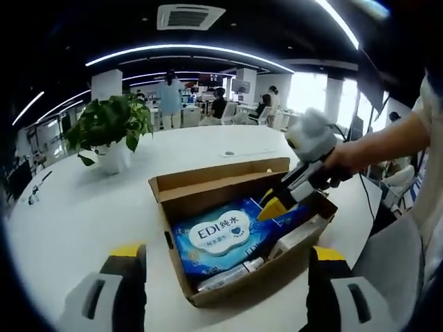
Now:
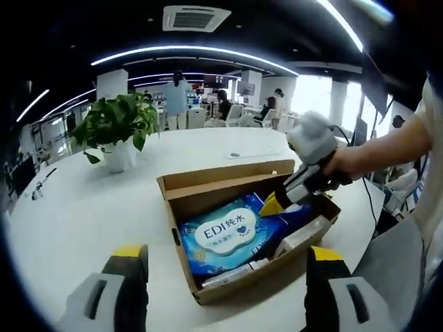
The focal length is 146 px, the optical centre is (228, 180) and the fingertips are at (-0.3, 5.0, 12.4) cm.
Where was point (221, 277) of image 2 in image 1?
[216, 280]
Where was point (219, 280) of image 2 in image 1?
[215, 283]
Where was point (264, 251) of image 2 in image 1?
[259, 252]
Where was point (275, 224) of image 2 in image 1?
[270, 225]
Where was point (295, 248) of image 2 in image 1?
[291, 249]
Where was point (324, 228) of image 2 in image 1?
[321, 227]
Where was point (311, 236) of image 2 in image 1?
[307, 236]
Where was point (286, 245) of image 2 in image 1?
[282, 245]
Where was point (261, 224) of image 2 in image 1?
[255, 225]
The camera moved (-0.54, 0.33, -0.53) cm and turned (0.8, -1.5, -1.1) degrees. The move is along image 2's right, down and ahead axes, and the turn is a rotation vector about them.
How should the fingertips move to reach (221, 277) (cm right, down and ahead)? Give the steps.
Match in image 1: (216, 280)
Lens distortion: too large to triangulate
Depth by eye ≈ 17.5 cm
Right of the camera ≈ -1.0 cm
Down from the camera ≈ 13.8 cm
Offset = (right, down, depth) - fingertips = (-1.0, 13.8, 17.5) - (-0.3, 5.0, 12.4) = (-0.7, 8.8, 5.1) cm
Is that point where the fingertips would close? no
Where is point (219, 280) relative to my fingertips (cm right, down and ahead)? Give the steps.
Match in image 1: (215, 283)
Lens distortion: too large to triangulate
Depth by eye ≈ 17.0 cm
Right of the camera ≈ -1.2 cm
Down from the camera ≈ 14.0 cm
Offset = (right, down, depth) - fingertips = (-1.2, 14.0, 17.0) - (-0.3, 5.0, 12.4) = (-0.9, 9.0, 4.6) cm
Is that point where the fingertips would close? no
